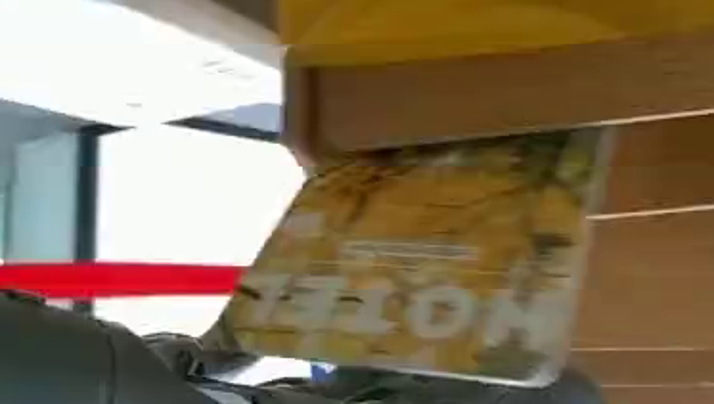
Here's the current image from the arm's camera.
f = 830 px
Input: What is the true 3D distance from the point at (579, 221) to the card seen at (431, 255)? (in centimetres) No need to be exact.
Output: 2
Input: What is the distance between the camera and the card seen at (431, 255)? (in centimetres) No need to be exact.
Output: 13
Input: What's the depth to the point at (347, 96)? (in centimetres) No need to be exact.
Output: 16
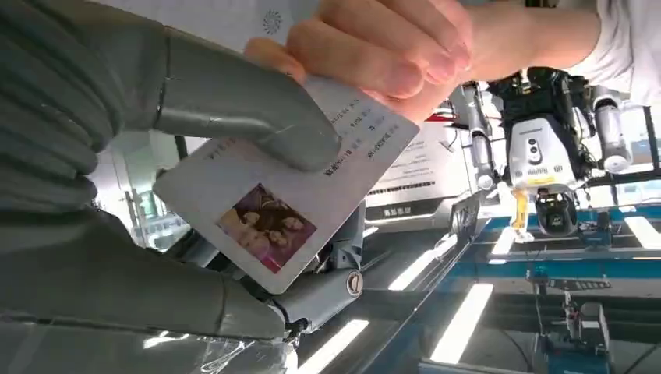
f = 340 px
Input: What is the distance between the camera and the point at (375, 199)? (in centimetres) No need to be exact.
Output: 913
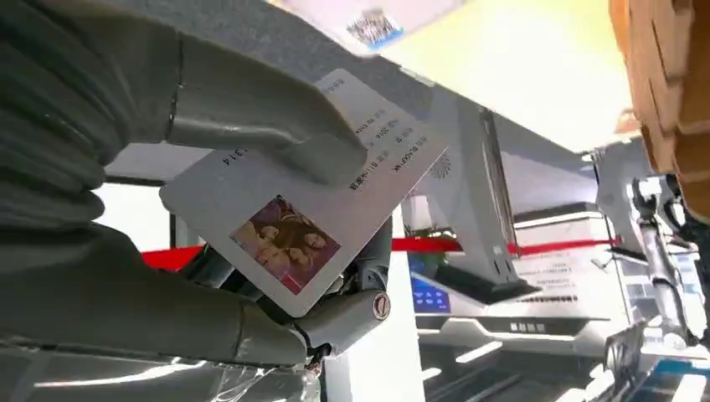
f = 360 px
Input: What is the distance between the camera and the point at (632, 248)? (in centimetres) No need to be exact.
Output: 294
